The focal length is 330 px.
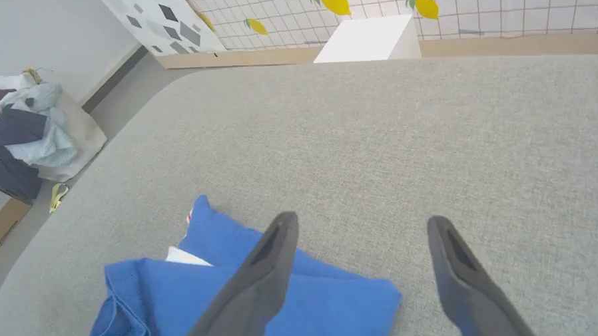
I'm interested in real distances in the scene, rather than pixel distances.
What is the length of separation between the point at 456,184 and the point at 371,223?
0.235 feet

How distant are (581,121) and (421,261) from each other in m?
0.166

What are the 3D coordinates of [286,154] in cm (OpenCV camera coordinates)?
(-1.2, -1.3, 34.9)

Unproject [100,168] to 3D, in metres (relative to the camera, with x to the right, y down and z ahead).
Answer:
(-0.306, 0.002, 0.556)

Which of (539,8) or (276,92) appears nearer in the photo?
(276,92)

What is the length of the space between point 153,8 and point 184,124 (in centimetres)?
115.1

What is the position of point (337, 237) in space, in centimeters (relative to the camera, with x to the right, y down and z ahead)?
(3.1, 5.5, 25.4)

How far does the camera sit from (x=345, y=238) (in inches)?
9.85

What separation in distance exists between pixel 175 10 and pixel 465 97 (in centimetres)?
134.1

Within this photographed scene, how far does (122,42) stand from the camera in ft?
7.027

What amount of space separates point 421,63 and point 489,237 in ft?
0.794

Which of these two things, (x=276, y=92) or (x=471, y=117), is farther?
(x=276, y=92)

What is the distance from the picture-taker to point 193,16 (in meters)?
1.333

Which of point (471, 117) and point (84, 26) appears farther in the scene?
point (84, 26)

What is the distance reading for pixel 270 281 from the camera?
0.274 feet

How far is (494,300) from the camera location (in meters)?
0.068

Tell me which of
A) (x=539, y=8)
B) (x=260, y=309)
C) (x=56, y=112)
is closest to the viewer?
(x=260, y=309)

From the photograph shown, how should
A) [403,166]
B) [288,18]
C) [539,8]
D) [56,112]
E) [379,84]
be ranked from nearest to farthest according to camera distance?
[403,166] < [379,84] < [539,8] < [288,18] < [56,112]

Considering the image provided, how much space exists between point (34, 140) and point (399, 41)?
1551mm

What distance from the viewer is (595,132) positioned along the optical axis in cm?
21.0

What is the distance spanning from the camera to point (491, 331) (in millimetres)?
62

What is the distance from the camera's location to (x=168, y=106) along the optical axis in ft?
1.903

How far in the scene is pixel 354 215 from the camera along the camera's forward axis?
26.0 cm
